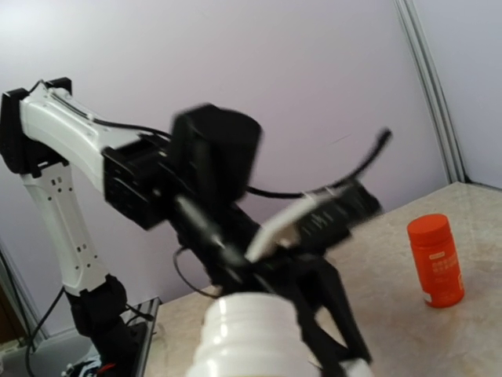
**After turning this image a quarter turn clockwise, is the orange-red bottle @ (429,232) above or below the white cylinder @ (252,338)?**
Below

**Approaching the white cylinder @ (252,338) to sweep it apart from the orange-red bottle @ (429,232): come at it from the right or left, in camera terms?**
Right

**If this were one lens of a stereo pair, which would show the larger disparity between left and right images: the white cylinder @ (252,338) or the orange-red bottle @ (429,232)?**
The white cylinder

